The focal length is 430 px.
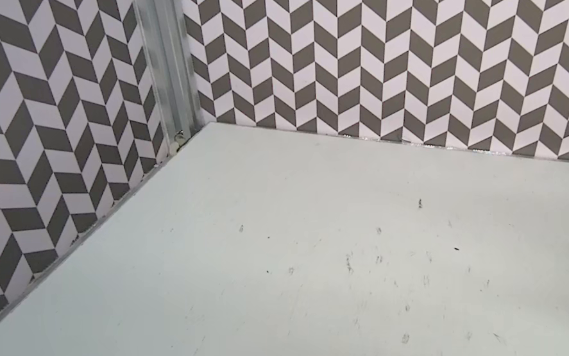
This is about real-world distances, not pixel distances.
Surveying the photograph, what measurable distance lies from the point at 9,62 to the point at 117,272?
0.17 metres

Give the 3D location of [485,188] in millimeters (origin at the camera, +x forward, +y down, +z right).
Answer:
(366, 9, 185)

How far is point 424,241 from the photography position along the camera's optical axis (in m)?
0.32

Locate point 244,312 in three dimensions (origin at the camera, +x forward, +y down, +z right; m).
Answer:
(0.279, 0.079, -0.021)

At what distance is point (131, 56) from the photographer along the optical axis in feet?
1.53

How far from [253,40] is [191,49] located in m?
0.07

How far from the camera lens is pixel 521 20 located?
0.37 metres

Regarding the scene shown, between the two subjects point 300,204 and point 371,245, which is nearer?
point 371,245

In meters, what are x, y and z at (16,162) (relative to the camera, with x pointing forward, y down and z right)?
(0.366, -0.010, -0.194)

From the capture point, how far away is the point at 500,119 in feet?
1.38

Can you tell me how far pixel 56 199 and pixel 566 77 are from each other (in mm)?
478

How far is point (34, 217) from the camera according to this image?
1.264 ft

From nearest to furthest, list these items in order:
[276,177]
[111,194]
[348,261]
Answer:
[348,261] → [276,177] → [111,194]

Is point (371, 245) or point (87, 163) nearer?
point (371, 245)

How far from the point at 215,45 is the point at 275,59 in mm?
67

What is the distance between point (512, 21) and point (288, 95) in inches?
9.48

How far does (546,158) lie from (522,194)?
10.3 cm

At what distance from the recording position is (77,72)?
41.0 cm

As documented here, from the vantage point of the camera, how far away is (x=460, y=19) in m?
0.39

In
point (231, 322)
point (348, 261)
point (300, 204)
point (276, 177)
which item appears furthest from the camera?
point (276, 177)

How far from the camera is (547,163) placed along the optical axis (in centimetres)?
39.2

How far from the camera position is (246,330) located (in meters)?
0.27

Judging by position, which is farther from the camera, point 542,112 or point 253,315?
point 542,112
